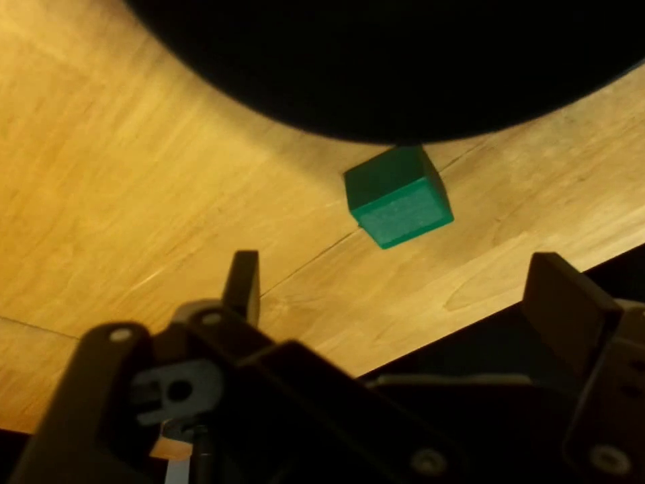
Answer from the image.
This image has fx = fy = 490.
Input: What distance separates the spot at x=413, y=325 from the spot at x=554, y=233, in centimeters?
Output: 11.9
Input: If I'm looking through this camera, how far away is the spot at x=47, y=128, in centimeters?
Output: 21.9
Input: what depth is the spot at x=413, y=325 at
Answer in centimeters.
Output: 36.8
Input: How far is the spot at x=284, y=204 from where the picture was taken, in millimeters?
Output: 265
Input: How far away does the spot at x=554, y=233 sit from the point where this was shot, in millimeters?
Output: 300
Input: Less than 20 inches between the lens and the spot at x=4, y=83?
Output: yep
